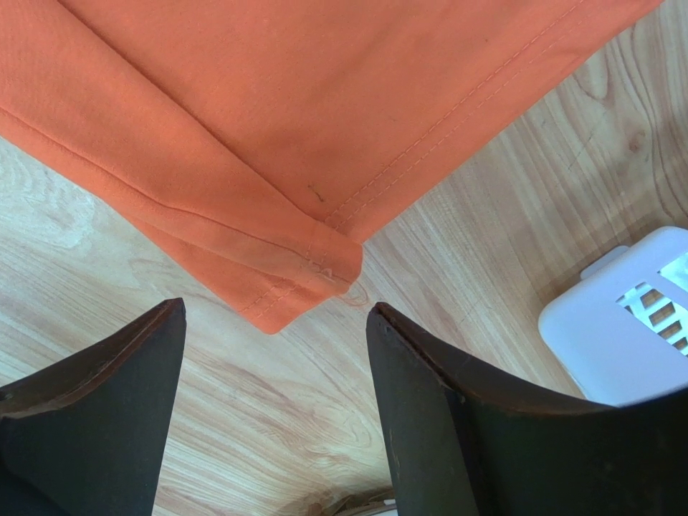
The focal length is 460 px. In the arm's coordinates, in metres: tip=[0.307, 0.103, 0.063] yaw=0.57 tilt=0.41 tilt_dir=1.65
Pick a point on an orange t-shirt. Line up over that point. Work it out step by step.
Orange t-shirt: pixel (261, 120)
Spot straight below the gripper: (254, 251)
Error right in the image ≈ 0.005 m
Error up in the image ≈ 0.049 m
Image right, in the arm's axes = (cos(yaw), sin(yaw)) = (cos(0.57), sin(0.57)) = (0.842, 0.540)
Image up, in the arm's axes = (-sin(yaw), cos(yaw)) = (-0.540, 0.842)
Move = error right × image right + error up × image up = 0.005 × (0.842, 0.540) + 0.049 × (-0.540, 0.842) = (-0.022, 0.044) m
New position = tip + move = (0.307, 0.103) + (-0.022, 0.044) = (0.285, 0.147) m
Length of the move = √((-0.022)² + 0.044²) = 0.049 m
Already lined up (within 0.02 m)? 0.049 ≥ 0.02, so no
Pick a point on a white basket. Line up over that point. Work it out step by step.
White basket: pixel (640, 330)
Spot straight below the gripper: (254, 251)
Error right in the image ≈ 0.151 m
Error up in the image ≈ -0.031 m
Image right, in the arm's axes = (cos(yaw), sin(yaw)) = (cos(0.57), sin(0.57)) = (0.842, 0.540)
Image up, in the arm's axes = (-sin(yaw), cos(yaw)) = (-0.540, 0.842)
Move = error right × image right + error up × image up = 0.151 × (0.842, 0.540) + (-0.031) × (-0.540, 0.842) = (0.144, 0.055) m
New position = tip + move = (0.307, 0.103) + (0.144, 0.055) = (0.451, 0.158) m
Length of the move = √(0.144² + 0.055²) = 0.154 m
Already lined up (within 0.02 m)? 0.154 ≥ 0.02, so no
